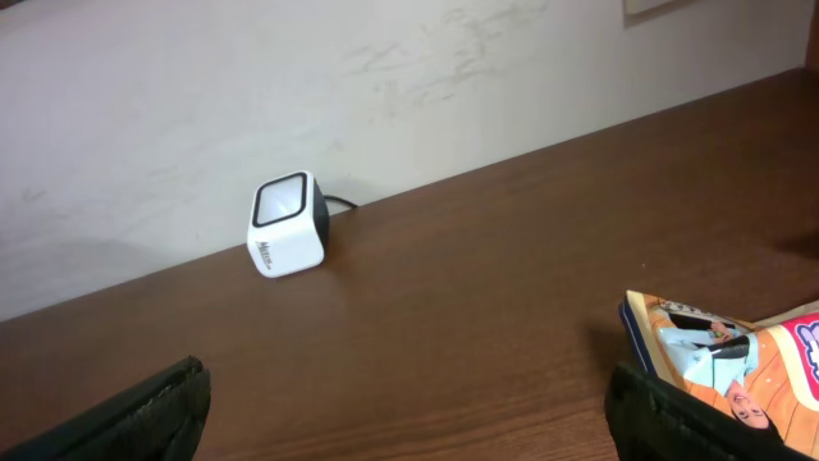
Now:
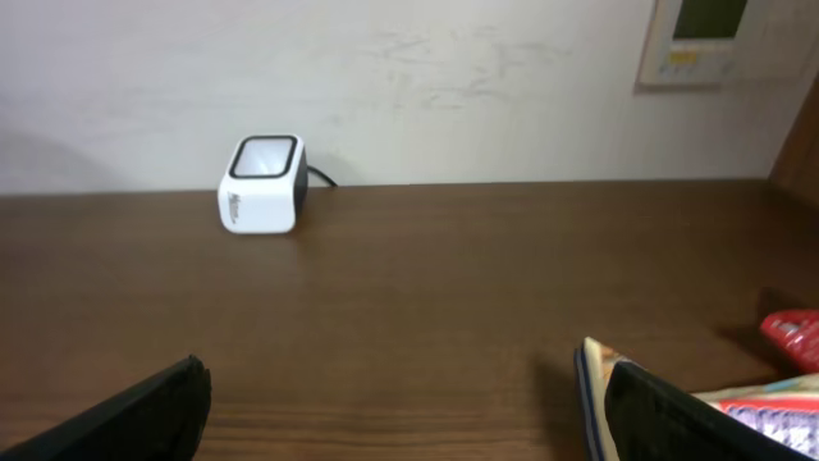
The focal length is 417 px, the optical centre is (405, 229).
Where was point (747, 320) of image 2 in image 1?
[805, 228]
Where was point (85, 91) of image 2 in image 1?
[112, 187]
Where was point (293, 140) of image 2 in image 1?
[303, 175]
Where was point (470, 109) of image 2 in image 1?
[462, 95]
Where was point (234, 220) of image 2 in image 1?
[269, 266]
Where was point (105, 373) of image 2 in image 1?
hidden
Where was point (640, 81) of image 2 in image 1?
[628, 11]
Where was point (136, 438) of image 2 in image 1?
on the gripper
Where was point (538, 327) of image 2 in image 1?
[581, 292]
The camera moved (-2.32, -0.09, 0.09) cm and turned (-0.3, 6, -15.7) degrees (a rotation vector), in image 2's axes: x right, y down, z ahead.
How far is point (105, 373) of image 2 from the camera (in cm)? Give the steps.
Match in image 1: hidden, so can't triangulate
Depth: about 32.0 cm
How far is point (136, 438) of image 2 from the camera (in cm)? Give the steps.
Match in image 1: it moves with the camera, so can't triangulate
Depth: about 7.0 cm
